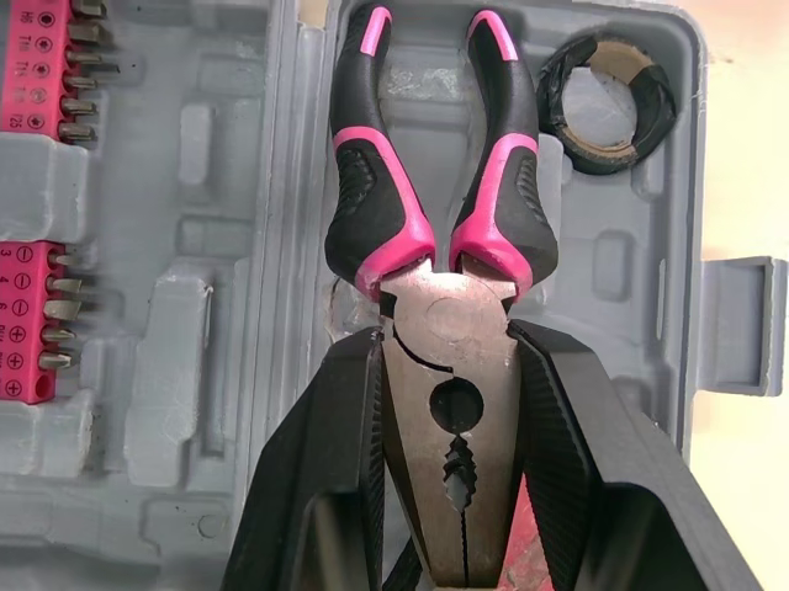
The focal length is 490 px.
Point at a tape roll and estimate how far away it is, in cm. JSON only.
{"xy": [609, 54], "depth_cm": 15.6}
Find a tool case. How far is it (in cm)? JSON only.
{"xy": [192, 212], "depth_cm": 15.4}
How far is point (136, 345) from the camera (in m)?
0.150
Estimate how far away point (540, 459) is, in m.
0.074
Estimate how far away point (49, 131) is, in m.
0.141
